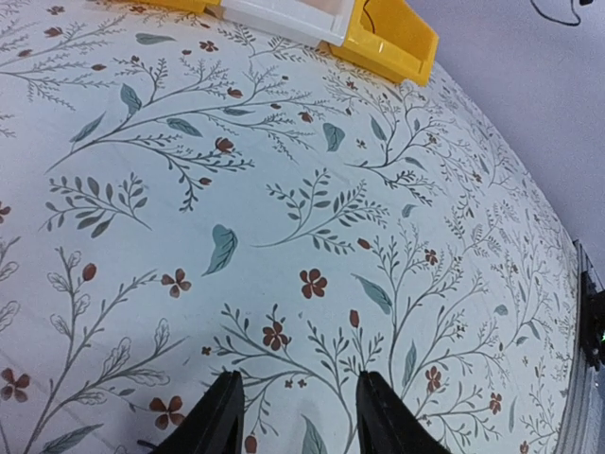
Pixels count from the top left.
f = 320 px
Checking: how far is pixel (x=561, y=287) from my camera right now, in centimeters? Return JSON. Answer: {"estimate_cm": 33.7}
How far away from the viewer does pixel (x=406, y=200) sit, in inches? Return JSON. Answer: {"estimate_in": 9.4}
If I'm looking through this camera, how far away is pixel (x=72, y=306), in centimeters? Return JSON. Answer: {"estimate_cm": 10.3}
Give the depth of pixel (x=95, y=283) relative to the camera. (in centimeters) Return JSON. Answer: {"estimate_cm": 11.3}
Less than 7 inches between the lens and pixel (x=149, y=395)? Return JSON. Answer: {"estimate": true}
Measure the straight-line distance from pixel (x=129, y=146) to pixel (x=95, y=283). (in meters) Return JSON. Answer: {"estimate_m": 0.076}
